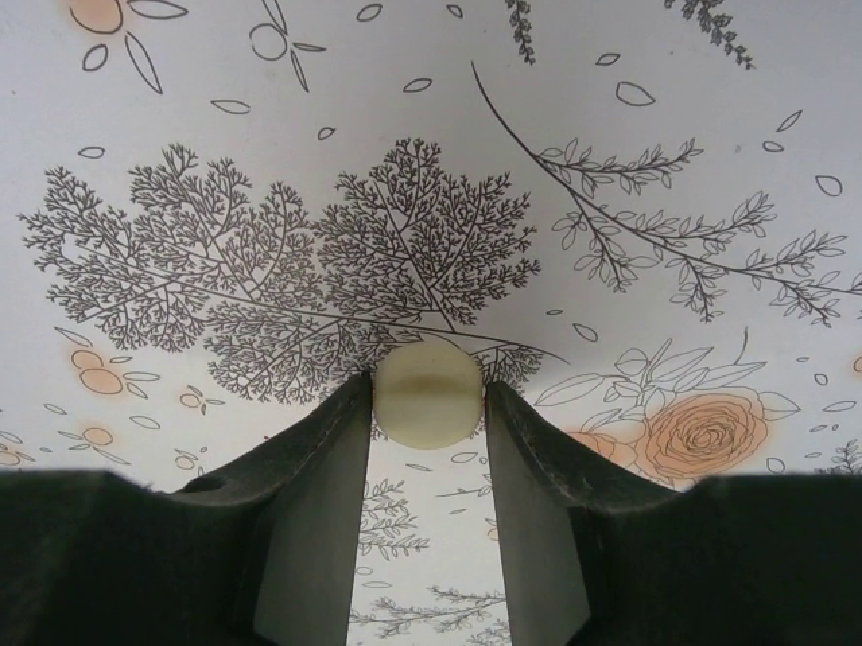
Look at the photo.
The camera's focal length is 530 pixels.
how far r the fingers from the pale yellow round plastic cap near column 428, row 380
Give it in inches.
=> About 0.5 in.
